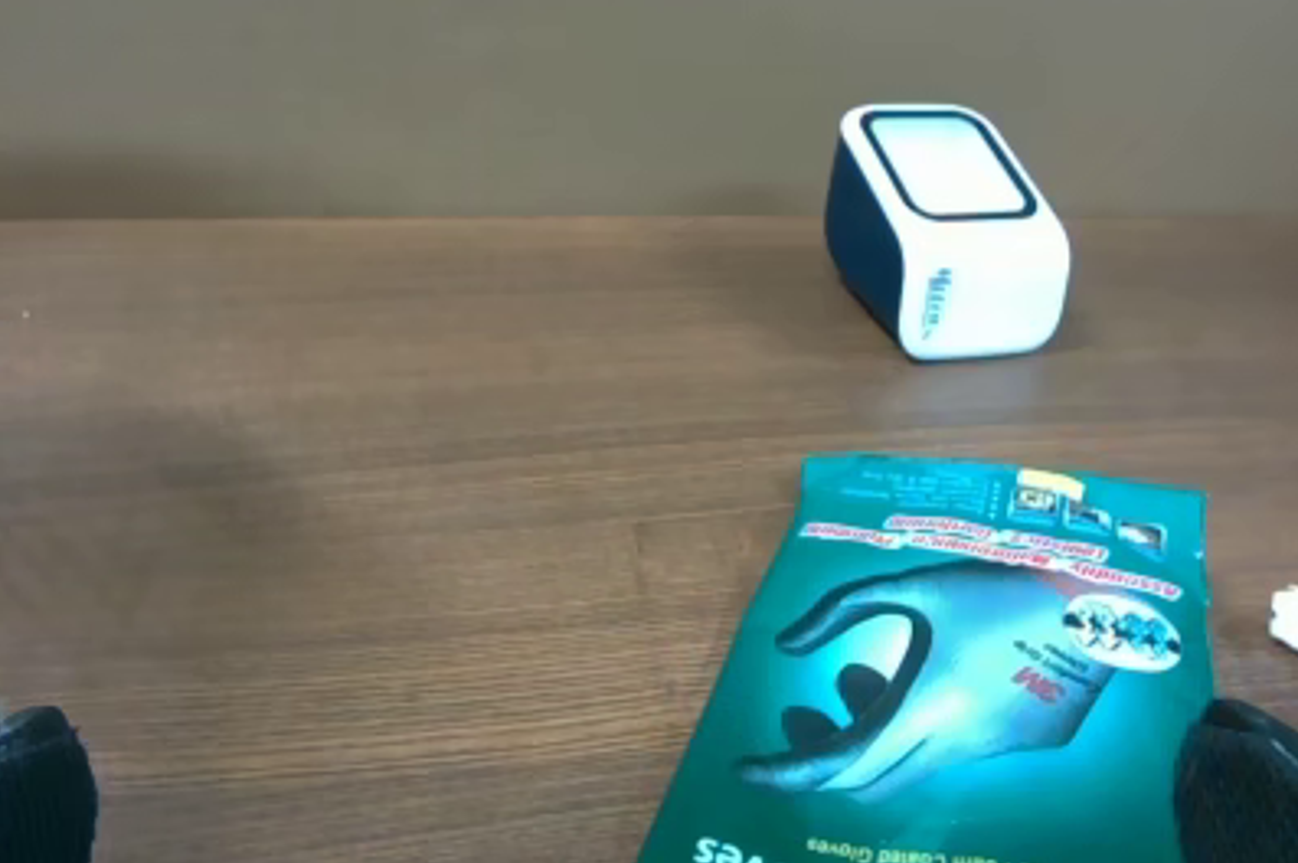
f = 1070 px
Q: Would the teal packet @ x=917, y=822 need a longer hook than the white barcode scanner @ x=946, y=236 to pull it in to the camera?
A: No
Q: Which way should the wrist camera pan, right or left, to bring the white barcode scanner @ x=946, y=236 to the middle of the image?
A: Right
